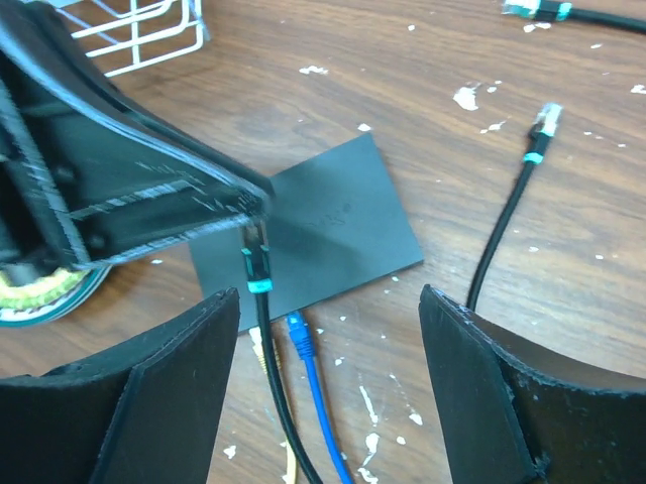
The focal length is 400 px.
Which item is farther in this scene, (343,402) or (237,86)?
(237,86)

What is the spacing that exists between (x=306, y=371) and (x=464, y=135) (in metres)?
0.211

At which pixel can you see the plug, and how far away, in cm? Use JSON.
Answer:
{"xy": [257, 264], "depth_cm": 18.8}

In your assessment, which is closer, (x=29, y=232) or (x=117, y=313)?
(x=29, y=232)

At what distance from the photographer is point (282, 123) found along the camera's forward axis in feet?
1.072

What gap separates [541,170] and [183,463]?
28.2 cm

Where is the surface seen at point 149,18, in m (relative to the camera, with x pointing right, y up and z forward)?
(-0.171, 0.217, 0.371)

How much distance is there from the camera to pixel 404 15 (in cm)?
31.7

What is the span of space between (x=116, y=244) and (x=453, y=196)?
221mm

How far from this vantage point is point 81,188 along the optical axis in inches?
6.04

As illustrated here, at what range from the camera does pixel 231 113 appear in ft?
1.111

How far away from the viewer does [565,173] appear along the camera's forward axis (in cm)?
27.5

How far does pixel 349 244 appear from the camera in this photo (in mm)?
275

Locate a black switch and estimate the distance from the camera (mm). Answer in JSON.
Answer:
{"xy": [333, 217], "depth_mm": 280}

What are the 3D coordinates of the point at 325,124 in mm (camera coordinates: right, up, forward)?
(-4, 99, 318)

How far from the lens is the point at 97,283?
12.45 inches

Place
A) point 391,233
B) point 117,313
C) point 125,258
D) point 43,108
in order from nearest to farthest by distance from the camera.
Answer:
point 43,108
point 125,258
point 391,233
point 117,313

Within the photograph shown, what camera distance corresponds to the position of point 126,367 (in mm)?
75

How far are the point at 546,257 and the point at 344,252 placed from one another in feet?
0.454
